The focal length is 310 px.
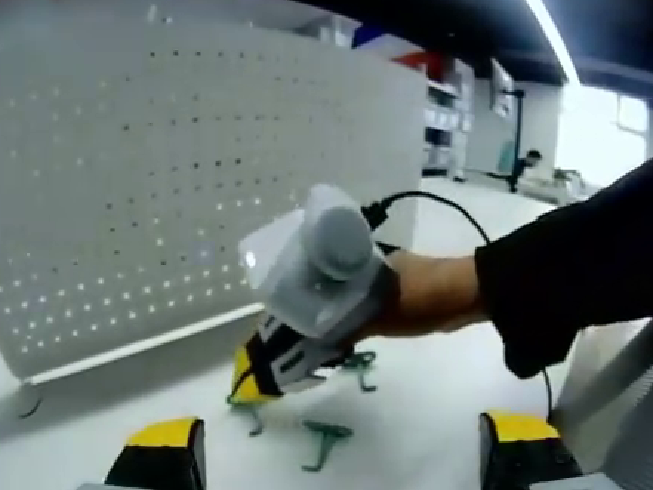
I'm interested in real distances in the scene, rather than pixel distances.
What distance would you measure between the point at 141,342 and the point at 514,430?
15.36 inches

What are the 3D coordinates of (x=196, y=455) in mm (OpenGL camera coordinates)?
(-39, -61, -72)

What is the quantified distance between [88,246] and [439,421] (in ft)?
1.286

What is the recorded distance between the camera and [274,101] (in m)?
0.355

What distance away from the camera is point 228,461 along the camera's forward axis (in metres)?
0.203

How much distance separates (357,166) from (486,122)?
5240 mm

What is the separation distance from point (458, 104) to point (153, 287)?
487.7 cm

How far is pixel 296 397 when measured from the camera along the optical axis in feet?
0.919

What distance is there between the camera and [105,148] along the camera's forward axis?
248mm

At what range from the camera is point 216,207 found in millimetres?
351

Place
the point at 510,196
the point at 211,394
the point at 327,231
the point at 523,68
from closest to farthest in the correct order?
1. the point at 327,231
2. the point at 211,394
3. the point at 510,196
4. the point at 523,68

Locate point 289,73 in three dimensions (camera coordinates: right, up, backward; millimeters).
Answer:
(-48, 218, -354)

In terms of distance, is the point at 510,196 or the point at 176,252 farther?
the point at 510,196

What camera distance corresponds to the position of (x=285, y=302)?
0.531 feet

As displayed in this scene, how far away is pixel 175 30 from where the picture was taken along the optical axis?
24.9 centimetres

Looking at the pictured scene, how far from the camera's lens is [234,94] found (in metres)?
0.320

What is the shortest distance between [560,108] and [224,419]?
19.490ft

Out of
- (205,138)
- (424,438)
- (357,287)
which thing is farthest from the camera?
(205,138)

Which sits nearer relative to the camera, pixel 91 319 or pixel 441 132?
pixel 91 319

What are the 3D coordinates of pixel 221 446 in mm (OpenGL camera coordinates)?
(-92, -169, -217)

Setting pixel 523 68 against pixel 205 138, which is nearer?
pixel 205 138

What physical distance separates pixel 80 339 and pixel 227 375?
0.186 meters

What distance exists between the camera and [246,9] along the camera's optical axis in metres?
2.307
